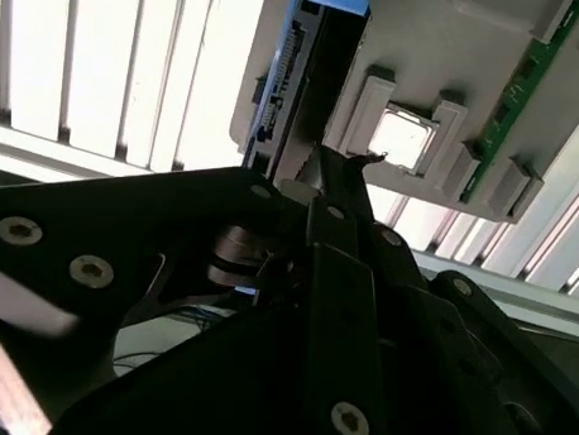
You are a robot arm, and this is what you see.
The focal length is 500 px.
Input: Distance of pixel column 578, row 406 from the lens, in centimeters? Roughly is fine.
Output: Looks like 9 centimeters.
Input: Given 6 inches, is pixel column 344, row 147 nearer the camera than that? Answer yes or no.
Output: No.
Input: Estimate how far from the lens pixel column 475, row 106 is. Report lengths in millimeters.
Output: Around 310 millimeters.
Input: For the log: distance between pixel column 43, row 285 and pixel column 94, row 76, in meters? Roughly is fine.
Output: roughly 0.28 meters
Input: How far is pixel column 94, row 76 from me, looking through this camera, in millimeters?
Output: The depth is 319 millimeters.
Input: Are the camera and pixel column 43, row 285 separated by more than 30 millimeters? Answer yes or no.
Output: Yes.
